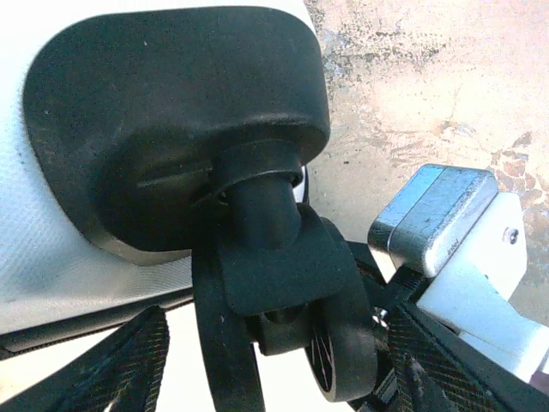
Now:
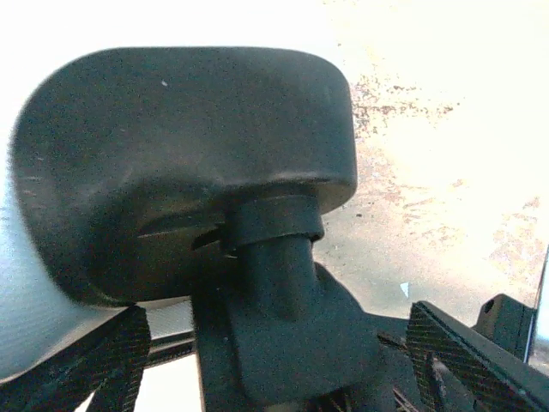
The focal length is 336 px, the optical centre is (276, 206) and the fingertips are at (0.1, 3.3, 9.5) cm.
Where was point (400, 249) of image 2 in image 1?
[388, 192]
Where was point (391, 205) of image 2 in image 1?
[378, 151]
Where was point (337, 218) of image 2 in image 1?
[325, 166]
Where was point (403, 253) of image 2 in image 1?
[392, 196]
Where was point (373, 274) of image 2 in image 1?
[363, 217]
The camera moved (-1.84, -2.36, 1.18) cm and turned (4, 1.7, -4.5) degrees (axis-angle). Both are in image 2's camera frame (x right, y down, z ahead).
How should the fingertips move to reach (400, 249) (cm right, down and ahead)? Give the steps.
Same point in image 1: (388, 192)
Lens distortion: small
Without the rotation = (388, 192) rotated by (-4, -1.7, 4.5) degrees = (377, 224)
Parallax in y = 224 - 249 = -25 px
Pixels from centre = 224 - 206 = 18 px
Depth = (focal length * move down - pixels from centre * move ahead) / parallax = (336 * (-2.36) - 18 * 1.18) / (-25) = (-792.96 - 21.24) / (-25) = -814.2 / (-25) = 32.6 cm
Right of the camera = (x - centre x) * depth / focal length = (400 - 276) * 32.6 / 336 = 12.0 cm
Down from the camera = (y - centre y) * depth / focal length = (249 - 206) * 32.6 / 336 = 4.2 cm
Offset = (right, down, depth) - fingertips = (12.0, 4.2, 32.6) - (0.1, 3.3, 9.5) = (11.9, 0.9, 23.1) cm
Between the fingers? no
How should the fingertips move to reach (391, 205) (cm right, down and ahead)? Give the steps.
Same point in image 1: (378, 151)
Lens distortion: small
Without the rotation = (378, 151) rotated by (-4, -1.7, 4.5) degrees = (369, 183)
Parallax in x = 369 - 391 = -22 px
Pixels from centre = 369 - 276 = 93 px
Depth = (focal length * move right - pixels from centre * move ahead) / parallax = (336 * (-1.84) - 93 * 1.18) / (-22) = (-618.24 - 109.74) / (-22) = -727.98 / (-22) = 33.1 cm
Right of the camera = (x - centre x) * depth / focal length = (391 - 276) * 33.1 / 336 = 11.3 cm
Down from the camera = (y - centre y) * depth / focal length = (205 - 206) * 33.1 / 336 = -0.1 cm
Offset = (right, down, depth) - fingertips = (11.3, -0.1, 33.1) - (0.1, 3.3, 9.5) = (11.2, -3.4, 23.6) cm
Between the fingers? no
